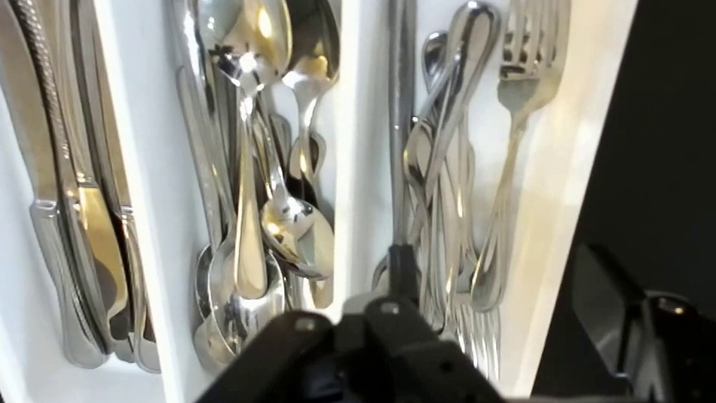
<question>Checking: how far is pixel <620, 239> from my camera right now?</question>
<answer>27.4 centimetres</answer>
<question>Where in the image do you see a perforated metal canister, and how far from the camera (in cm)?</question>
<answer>I can't see the perforated metal canister here.</answer>
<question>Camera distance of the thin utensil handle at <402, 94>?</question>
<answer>25.0 centimetres</answer>
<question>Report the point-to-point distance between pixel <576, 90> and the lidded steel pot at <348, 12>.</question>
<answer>I can't tell, because I don't see any lidded steel pot.</answer>
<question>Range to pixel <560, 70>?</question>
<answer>22.8 centimetres</answer>
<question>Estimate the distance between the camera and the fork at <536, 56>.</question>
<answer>22.8 centimetres</answer>
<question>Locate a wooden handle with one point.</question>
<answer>I can't answer that: there isn't a wooden handle in the photo.</answer>
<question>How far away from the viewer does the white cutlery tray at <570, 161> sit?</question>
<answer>21.8 centimetres</answer>
